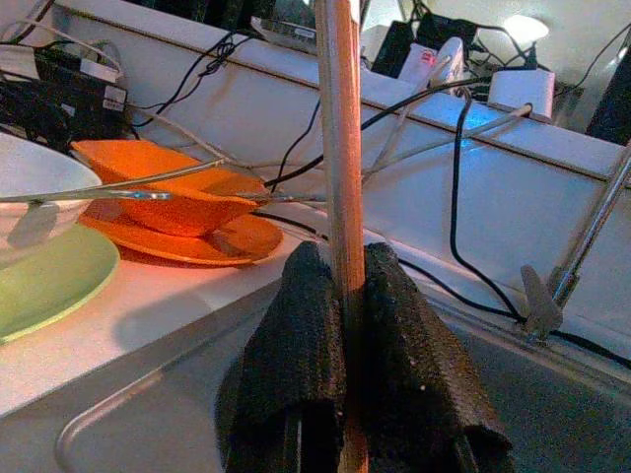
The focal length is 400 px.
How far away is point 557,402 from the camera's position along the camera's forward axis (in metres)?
0.396

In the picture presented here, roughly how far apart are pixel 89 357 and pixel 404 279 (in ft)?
0.594

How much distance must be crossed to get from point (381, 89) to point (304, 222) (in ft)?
0.664

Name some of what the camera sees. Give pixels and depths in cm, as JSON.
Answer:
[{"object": "orange plate", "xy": [245, 241], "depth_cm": 41.1}]

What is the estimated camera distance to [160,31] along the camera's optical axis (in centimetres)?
60.5

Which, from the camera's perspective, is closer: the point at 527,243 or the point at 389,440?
the point at 389,440

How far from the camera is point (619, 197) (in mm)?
439

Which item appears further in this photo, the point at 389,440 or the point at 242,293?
the point at 242,293

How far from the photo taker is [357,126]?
0.076 meters

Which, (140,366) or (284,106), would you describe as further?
(284,106)

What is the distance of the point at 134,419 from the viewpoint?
0.166m

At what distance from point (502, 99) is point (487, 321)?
249 mm

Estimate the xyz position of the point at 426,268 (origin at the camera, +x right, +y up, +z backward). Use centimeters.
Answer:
(14.4, -4.7, -50.5)

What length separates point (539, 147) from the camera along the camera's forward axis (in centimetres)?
44.2

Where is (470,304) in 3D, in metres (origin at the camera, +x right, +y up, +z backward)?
(0.190, -0.089, -0.477)

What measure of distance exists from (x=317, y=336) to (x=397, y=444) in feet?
0.069

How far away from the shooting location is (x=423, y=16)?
52.9cm

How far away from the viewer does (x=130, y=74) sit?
64.8cm
